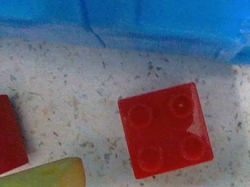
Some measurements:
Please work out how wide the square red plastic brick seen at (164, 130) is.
1.2 inches
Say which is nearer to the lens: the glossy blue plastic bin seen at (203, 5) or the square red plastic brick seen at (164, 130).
The glossy blue plastic bin
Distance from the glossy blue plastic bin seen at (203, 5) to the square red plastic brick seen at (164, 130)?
2.1 inches
